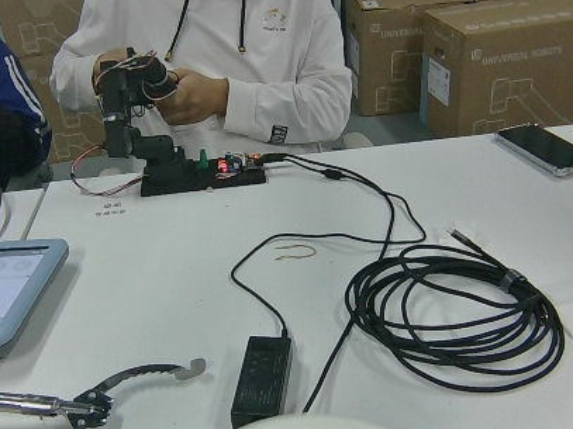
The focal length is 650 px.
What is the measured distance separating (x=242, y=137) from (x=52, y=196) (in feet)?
1.338

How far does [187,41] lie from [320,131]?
0.324 metres

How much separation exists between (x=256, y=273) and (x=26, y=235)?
0.363m

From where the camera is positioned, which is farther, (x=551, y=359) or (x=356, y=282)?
(x=356, y=282)

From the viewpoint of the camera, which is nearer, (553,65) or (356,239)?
(356,239)

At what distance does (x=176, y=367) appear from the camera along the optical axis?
66.9 centimetres

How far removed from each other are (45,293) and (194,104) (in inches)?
20.75

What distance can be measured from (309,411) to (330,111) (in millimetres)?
868

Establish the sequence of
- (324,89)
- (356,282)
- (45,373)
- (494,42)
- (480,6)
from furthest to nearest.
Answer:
(480,6) > (494,42) > (324,89) > (356,282) > (45,373)

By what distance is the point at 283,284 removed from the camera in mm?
800

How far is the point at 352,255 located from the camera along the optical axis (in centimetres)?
84.4

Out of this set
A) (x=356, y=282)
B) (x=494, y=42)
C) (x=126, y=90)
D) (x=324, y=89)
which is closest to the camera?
(x=356, y=282)

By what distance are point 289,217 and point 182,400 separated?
359mm

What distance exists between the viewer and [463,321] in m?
0.719

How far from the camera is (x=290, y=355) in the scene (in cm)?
66.1

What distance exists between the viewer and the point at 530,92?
2.603 m

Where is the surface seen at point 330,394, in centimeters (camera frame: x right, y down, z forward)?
(4.3, 17.8, 64.3)

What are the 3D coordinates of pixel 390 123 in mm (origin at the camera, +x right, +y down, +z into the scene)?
(468, -411, 2991)

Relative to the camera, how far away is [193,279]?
2.700ft

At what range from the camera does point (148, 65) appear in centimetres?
103.6

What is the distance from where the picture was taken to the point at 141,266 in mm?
851

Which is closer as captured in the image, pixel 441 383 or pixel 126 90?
pixel 441 383

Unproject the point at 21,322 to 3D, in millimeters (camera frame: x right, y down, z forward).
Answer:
(-296, 121, 717)
